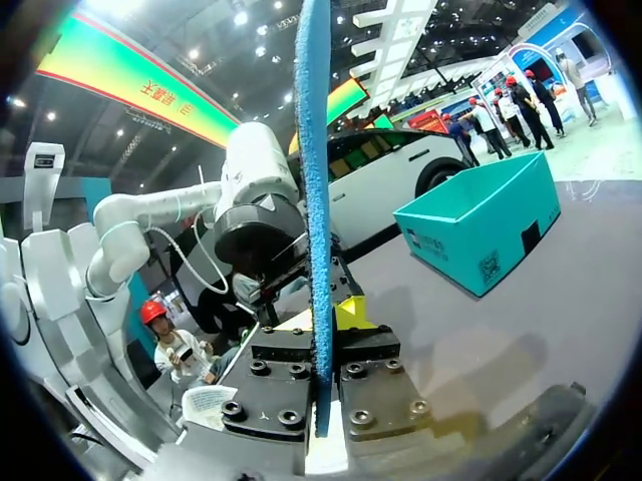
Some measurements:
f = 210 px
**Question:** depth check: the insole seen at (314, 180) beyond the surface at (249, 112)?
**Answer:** no

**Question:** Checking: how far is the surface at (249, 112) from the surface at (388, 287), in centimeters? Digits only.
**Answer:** 656.5

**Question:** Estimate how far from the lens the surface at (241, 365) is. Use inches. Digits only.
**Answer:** 19.1

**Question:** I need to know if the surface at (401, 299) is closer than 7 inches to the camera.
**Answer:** no

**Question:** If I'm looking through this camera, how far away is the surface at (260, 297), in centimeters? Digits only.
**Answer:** 23.7

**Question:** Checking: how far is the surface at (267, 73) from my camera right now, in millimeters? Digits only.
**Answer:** 4502

